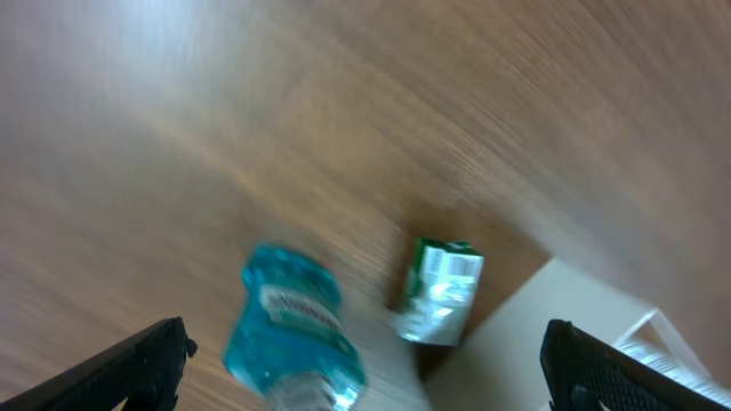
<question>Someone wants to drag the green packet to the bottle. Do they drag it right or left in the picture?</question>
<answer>Left.</answer>
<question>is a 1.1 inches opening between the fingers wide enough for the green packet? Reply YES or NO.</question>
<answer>NO.</answer>
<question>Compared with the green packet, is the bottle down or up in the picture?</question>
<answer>Down.</answer>
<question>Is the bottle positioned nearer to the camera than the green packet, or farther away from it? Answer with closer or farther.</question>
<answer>Closer.</answer>
